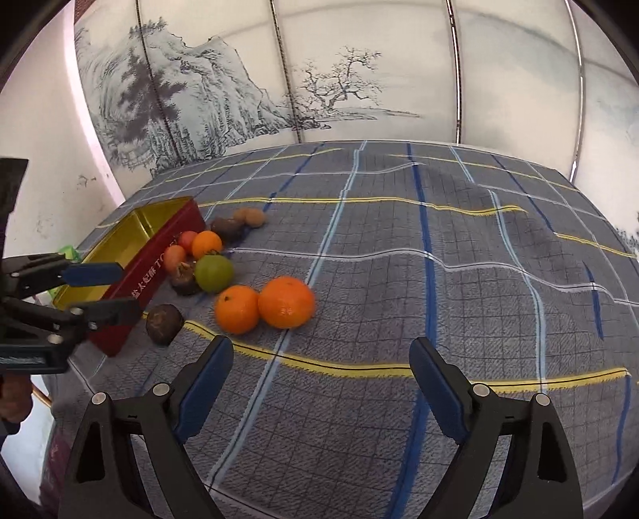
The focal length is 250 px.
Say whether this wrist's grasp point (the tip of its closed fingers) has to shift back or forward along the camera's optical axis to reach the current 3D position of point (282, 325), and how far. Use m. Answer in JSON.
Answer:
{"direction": "forward", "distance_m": 0.039}

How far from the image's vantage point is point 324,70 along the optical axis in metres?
0.535

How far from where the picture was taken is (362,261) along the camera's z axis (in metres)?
0.223

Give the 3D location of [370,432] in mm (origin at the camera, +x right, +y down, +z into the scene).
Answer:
(29, 94, 117)

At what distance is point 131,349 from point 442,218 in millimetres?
366

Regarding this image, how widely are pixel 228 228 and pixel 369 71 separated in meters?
0.606

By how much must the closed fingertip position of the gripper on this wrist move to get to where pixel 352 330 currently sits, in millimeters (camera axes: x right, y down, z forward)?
(22, 7, 43)

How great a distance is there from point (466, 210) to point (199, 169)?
68.4 cm

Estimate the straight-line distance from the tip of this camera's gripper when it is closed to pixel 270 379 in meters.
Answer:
0.058

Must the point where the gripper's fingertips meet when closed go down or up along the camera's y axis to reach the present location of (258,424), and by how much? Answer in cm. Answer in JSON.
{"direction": "down", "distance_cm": 6.2}

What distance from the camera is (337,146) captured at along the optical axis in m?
0.523

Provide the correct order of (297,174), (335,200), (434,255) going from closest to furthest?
(434,255), (335,200), (297,174)

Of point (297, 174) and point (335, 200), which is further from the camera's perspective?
point (297, 174)

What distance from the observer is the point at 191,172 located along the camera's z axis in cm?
61.9

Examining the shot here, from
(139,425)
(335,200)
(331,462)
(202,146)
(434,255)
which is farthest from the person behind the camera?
(202,146)

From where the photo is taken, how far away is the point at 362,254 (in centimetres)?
23.0

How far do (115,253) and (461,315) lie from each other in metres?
0.493

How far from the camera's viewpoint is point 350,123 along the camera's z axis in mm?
637

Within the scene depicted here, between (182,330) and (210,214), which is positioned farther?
(210,214)

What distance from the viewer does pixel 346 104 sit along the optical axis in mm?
598

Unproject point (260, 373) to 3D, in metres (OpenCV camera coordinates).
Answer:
(-0.042, 0.073, 0.158)

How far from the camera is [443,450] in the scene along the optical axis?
0.098m

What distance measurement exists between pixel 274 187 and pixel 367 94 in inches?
17.88

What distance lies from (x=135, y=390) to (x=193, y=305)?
103mm

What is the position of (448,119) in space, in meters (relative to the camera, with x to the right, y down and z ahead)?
(0.366, -0.429, 0.536)

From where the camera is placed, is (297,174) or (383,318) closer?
(383,318)

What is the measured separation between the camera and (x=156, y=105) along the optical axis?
0.614 meters
